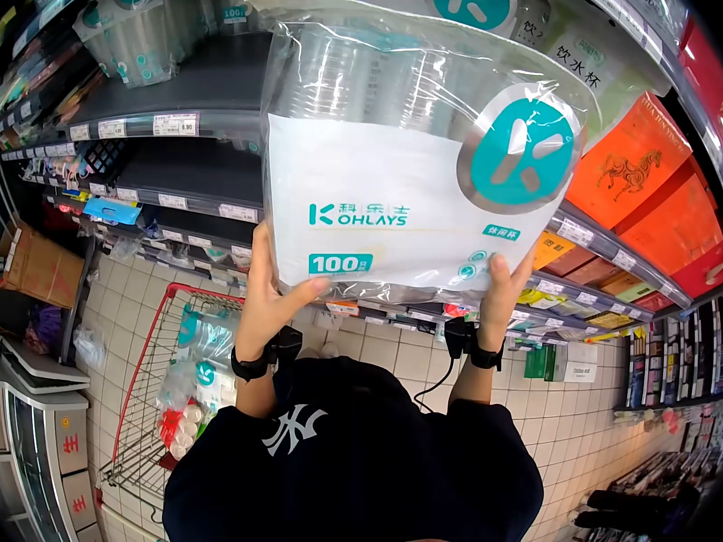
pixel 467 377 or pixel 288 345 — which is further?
pixel 467 377

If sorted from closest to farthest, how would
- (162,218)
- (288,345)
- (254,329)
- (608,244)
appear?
(254,329), (288,345), (608,244), (162,218)

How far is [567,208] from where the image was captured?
1.216ft

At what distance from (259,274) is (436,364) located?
4.914 feet

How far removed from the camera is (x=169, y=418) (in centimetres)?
61.8

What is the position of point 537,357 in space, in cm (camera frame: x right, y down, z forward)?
(117.7, 57.3, 152.0)

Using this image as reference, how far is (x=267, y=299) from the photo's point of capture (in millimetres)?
262

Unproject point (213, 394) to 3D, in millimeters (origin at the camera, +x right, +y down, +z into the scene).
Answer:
(-428, 366, 674)

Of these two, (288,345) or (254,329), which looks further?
(288,345)

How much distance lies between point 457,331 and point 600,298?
687 millimetres

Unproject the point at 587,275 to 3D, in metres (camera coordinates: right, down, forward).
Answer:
(0.592, 0.014, 0.550)

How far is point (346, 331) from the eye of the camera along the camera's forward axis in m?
1.514

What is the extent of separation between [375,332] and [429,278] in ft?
4.398

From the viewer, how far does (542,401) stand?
1.566 metres

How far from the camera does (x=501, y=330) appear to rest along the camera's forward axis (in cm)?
31.0

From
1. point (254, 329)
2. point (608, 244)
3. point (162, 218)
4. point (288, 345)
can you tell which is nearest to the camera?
point (254, 329)

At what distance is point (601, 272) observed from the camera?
53.1 centimetres

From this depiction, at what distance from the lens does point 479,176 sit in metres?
0.167

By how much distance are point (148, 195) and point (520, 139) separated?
784 mm

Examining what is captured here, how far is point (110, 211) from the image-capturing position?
671 mm

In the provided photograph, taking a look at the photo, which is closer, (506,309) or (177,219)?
(506,309)

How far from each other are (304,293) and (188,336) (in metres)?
0.762

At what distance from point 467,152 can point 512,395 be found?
1938mm
